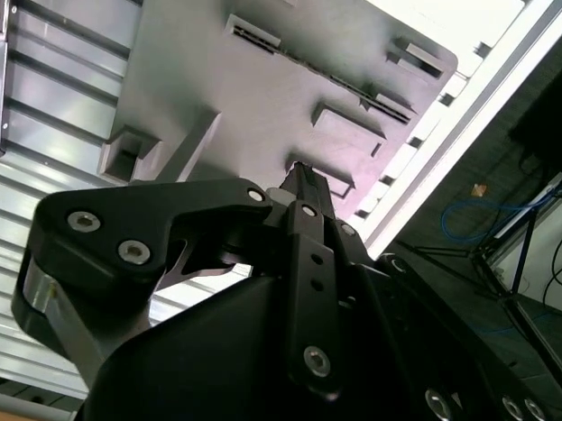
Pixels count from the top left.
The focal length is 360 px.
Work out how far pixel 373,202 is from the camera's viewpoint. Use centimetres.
That's 32.6 cm.
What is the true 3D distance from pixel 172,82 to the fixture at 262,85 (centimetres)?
They're about 6.7 cm apart.
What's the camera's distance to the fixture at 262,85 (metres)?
Around 0.266 m.
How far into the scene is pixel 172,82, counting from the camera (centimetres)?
Its depth is about 26.7 cm.
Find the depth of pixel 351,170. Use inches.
Approximately 11.9 in.
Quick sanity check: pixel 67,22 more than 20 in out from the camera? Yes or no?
no
